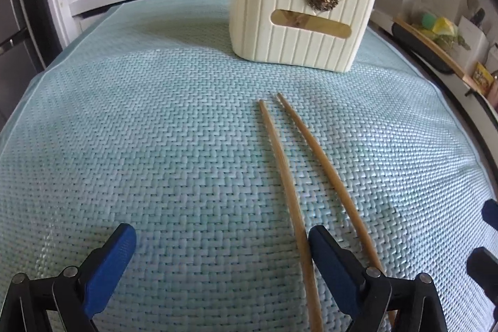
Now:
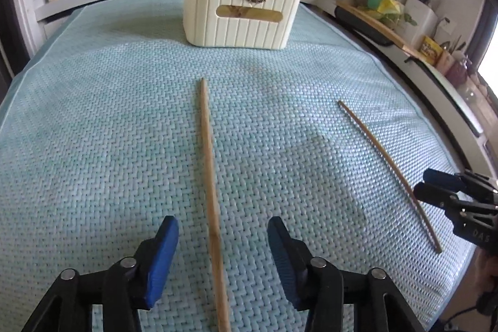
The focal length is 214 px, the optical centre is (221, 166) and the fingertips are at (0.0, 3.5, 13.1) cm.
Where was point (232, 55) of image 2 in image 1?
[288, 75]
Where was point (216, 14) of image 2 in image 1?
[271, 20]
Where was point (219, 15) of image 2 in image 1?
[274, 22]
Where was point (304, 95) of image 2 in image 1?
[377, 143]
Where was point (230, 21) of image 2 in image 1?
[288, 31]
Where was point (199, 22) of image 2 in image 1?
[249, 29]
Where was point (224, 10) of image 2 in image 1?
[279, 17]
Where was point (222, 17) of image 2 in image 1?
[278, 25]
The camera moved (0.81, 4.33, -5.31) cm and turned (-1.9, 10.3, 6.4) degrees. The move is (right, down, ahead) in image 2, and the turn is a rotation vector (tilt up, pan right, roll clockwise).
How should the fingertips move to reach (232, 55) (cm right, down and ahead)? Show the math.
Match in image 1: (288, 75)
Lens distortion: too large to triangulate
Depth ≈ 26.8 cm
Right of the camera ≈ 1.5 cm
Down from the camera ≈ -15.4 cm
Offset = (right, down, depth) − fingertips = (1.5, -15.4, 26.8) − (0.0, 3.5, 13.1) = (1.5, -18.9, 13.7) cm
Would the fingertips close on that exact spot? no
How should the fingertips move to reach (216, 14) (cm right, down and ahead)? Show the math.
Match in image 1: (271, 20)
Lens distortion: too large to triangulate
Depth ≈ 23.0 cm
Right of the camera ≈ -0.6 cm
Down from the camera ≈ -20.1 cm
Offset = (right, down, depth) − fingertips = (-0.6, -20.1, 23.0) − (0.0, 3.5, 13.1) = (-0.6, -23.6, 9.9) cm
Would the fingertips close on that exact spot? no
